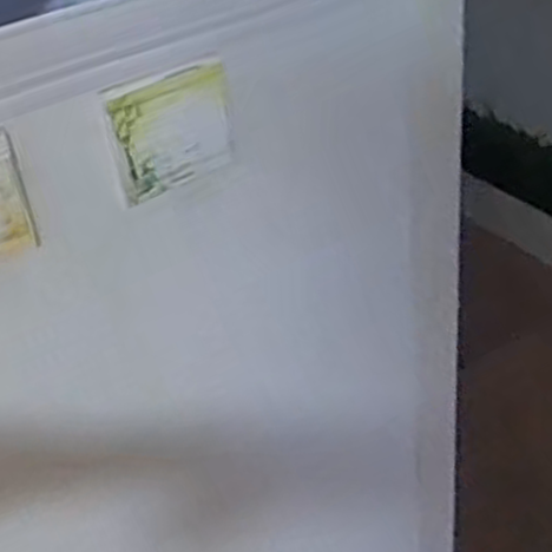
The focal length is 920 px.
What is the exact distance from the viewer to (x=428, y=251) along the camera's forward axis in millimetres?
851

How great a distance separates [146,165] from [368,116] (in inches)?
8.20

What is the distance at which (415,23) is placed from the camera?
684mm

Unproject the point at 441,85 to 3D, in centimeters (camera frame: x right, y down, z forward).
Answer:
(13.7, -15.7, 73.9)

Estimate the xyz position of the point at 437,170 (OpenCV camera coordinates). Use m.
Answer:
(0.142, -0.093, 0.794)

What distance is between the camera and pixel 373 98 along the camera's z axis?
0.730 metres

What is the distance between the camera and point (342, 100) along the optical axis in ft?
2.399

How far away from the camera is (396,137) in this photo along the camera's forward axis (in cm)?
76.0

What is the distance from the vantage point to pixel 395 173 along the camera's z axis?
0.789 meters

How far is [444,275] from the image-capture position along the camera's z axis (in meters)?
0.873

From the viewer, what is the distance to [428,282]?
0.874 m

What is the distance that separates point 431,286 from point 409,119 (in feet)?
0.634

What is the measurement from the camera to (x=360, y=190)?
801 mm

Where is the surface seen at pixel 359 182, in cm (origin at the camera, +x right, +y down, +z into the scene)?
(7.3, -8.2, 79.3)

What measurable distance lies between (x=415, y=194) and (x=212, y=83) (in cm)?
26.0
